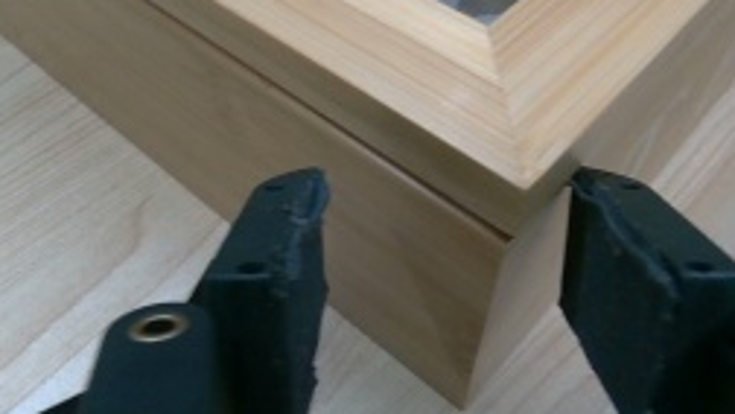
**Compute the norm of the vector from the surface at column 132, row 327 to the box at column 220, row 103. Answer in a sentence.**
The distance from the surface at column 132, row 327 to the box at column 220, row 103 is 2.7 inches.

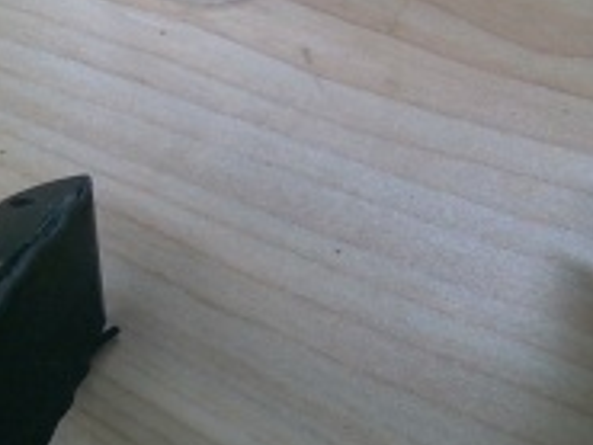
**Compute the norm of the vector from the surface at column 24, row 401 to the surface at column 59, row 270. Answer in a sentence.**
The distance from the surface at column 24, row 401 to the surface at column 59, row 270 is 0.5 inches.

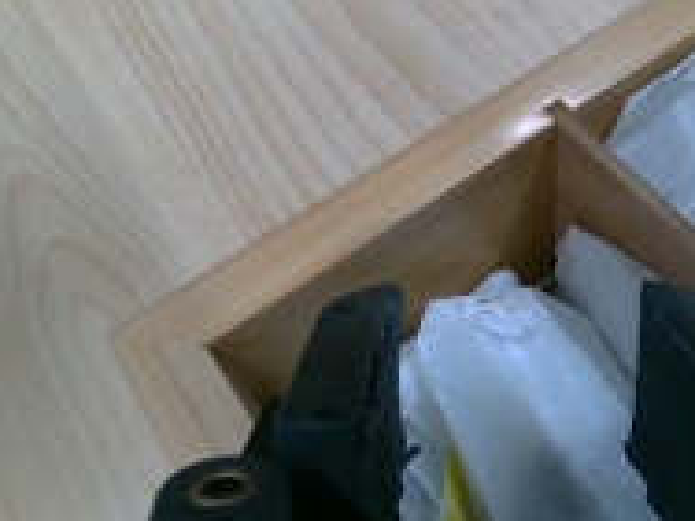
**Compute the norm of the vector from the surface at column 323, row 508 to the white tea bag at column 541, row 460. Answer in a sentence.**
The distance from the surface at column 323, row 508 to the white tea bag at column 541, row 460 is 2.4 inches.

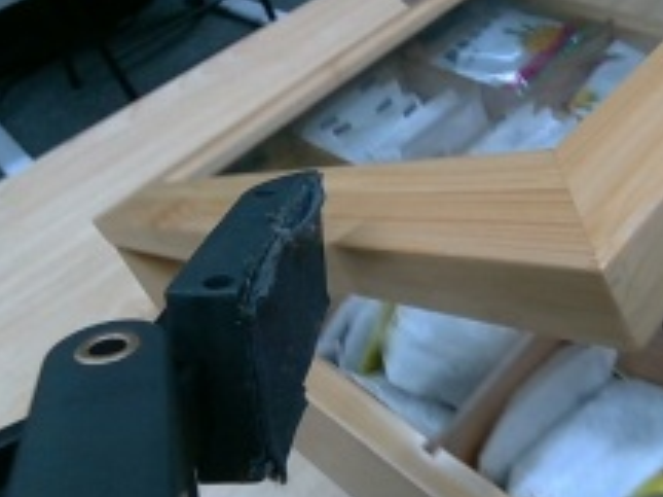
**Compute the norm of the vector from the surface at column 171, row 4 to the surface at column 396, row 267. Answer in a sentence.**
The distance from the surface at column 171, row 4 to the surface at column 396, row 267 is 94.2 inches.

